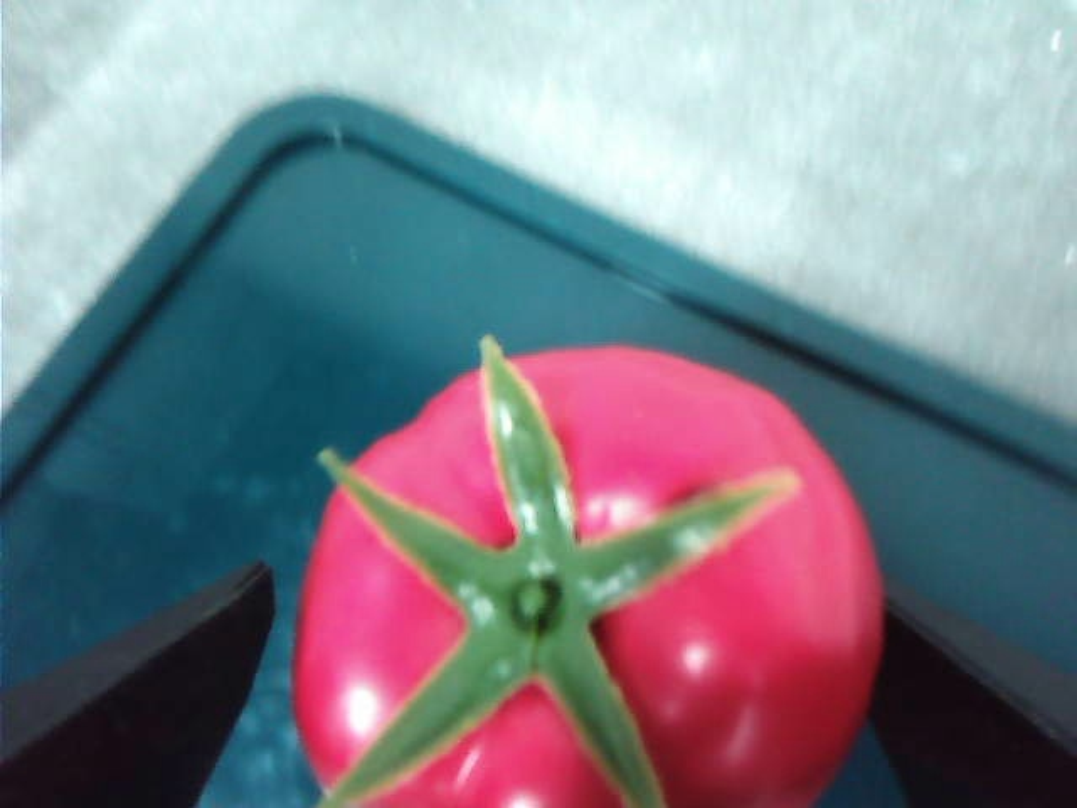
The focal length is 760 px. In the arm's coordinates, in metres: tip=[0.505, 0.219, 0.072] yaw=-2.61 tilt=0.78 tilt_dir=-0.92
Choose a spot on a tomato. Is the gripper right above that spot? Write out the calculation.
Tomato: at (673, 507)
Going straight down, the gripper lands at: (558, 584)
Gap right in the picture ≈ 0.017 m
Gap up in the picture ≈ 0.001 m
Picture right, in the arm's axes = (cos(yaw), sin(yaw)) = (cos(-2.61), sin(-2.61)) = (-0.862, -0.507)
Picture up, in the arm's axes = (-sin(yaw), cos(yaw)) = (0.507, -0.862)
Move = gap right × picture right + gap up × picture up = 0.017 × (-0.862, -0.507) + 0.001 × (0.507, -0.862) = (-0.014, -0.009) m
Goal = tip + move = (0.505, 0.219) + (-0.014, -0.009) = (0.491, 0.210) m
Distance to move = √((-0.014)² + (-0.009)²) = 0.017 m
Lined up (within 0.02 m)? 0.017 < 0.02, so yes
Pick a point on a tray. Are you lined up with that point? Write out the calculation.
Tray: at (204, 337)
Going straight down, the gripper lands at: (558, 584)
Gap right in the picture ≈ -0.082 m
Gap up in the picture ≈ 0.058 m
Picture right, in the arm's axes = (cos(yaw), sin(yaw)) = (cos(-2.61), sin(-2.61)) = (-0.862, -0.507)
Picture up, in the arm's axes = (-sin(yaw), cos(yaw)) = (0.507, -0.862)
Move = gap right × picture right + gap up × picture up = -0.082 × (-0.862, -0.507) + 0.058 × (0.507, -0.862) = (0.100, -0.008) m
Goal = tip + move = (0.505, 0.219) + (0.100, -0.008) = (0.605, 0.211) m
Distance to move = √(0.100² + (-0.008)²) = 0.100 m
Lined up (within 0.02 m)? 0.100 ≥ 0.02, so no
